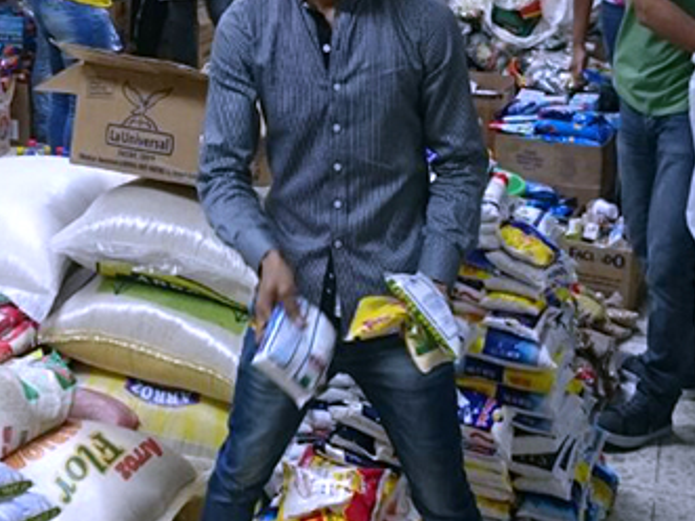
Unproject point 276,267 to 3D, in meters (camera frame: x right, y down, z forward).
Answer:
(-0.12, 0.01, 2.23)

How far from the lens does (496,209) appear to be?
9.57 ft

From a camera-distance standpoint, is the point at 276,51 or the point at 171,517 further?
the point at 171,517

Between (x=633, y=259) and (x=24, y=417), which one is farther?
(x=633, y=259)

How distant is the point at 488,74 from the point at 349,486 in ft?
11.4

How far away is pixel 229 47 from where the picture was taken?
2356 millimetres

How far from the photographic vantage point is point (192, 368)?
2.99 meters

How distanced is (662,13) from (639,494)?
111 centimetres

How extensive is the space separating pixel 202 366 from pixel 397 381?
0.76 m

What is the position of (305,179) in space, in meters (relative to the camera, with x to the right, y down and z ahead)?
(-0.07, -0.14, 2.36)

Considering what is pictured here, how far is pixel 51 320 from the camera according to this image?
3082 millimetres

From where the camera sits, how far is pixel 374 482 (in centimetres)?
277

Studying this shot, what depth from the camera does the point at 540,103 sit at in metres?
5.05

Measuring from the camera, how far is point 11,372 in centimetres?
269

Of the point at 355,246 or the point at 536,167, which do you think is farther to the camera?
the point at 536,167

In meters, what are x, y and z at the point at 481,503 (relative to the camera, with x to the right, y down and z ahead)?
(0.26, 0.47, 2.78)

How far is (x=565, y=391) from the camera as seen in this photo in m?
2.88

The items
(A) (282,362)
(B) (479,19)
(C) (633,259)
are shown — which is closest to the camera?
(A) (282,362)

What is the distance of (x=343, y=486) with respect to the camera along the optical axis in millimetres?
2764

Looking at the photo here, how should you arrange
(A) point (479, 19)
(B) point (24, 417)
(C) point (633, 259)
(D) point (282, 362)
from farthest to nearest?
(A) point (479, 19) → (C) point (633, 259) → (B) point (24, 417) → (D) point (282, 362)

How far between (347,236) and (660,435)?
5.11 ft

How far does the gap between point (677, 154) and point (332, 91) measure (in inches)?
52.5

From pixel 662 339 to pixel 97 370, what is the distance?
1.40 meters
